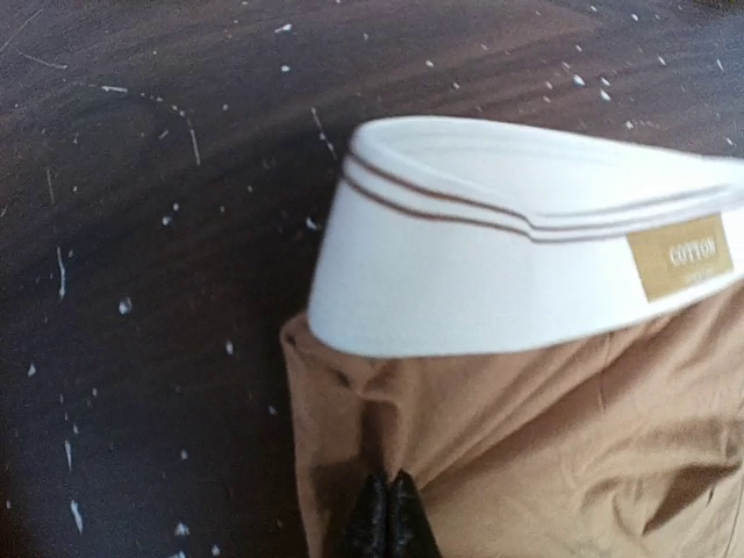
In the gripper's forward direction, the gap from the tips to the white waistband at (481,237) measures 1.5 inches.
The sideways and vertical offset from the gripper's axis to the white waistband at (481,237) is 1.0 inches to the right and 2.2 inches up.
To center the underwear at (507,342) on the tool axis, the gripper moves 1.3 inches to the right and 1.2 inches up.
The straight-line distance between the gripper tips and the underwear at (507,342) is 2.0 inches.
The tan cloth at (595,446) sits 4.1 inches from the camera.
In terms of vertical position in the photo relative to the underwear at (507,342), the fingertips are further down.
